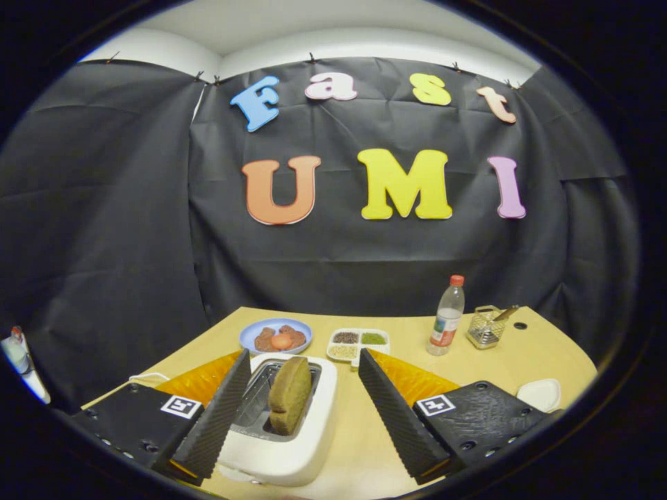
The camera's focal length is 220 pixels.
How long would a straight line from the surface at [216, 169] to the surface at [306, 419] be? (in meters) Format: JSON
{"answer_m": 0.944}
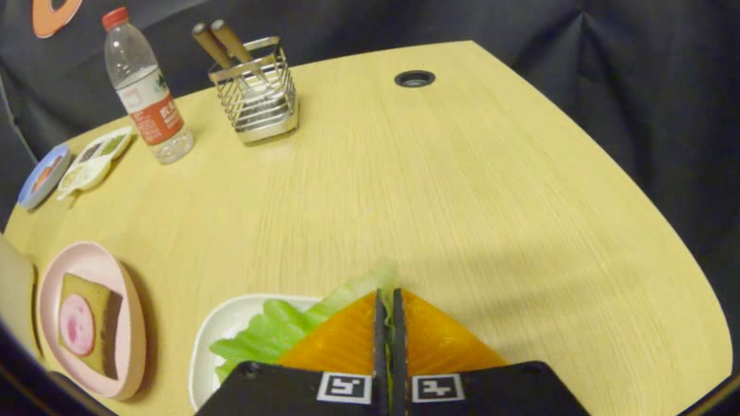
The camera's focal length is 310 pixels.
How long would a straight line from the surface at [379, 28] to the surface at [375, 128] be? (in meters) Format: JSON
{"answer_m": 0.419}
